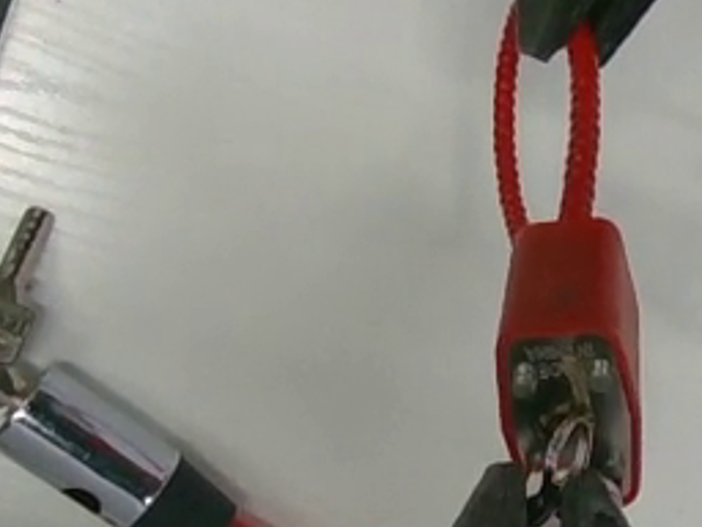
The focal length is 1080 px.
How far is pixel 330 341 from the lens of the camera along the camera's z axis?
12.01 inches

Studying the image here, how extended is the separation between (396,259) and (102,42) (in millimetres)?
92

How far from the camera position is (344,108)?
0.299 metres

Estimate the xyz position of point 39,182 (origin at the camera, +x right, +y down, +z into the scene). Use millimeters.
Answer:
(-76, -19, 288)

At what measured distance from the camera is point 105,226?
29.2 centimetres

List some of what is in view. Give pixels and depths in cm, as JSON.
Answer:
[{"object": "key", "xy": [560, 454], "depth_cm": 14.2}]

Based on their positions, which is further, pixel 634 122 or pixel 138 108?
pixel 634 122

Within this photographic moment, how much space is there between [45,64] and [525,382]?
0.181 metres

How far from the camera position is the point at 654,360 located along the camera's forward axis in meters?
0.324

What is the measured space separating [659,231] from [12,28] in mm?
183

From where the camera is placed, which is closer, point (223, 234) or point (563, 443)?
point (563, 443)

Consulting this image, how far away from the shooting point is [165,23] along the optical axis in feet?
0.949

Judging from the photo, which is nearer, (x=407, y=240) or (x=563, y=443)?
(x=563, y=443)

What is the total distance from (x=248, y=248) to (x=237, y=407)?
4.4cm

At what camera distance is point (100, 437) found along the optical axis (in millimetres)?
278

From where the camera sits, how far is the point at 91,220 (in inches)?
11.46

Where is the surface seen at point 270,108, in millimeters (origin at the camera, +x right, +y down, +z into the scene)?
(-20, -40, 296)

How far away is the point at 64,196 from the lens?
0.289 meters
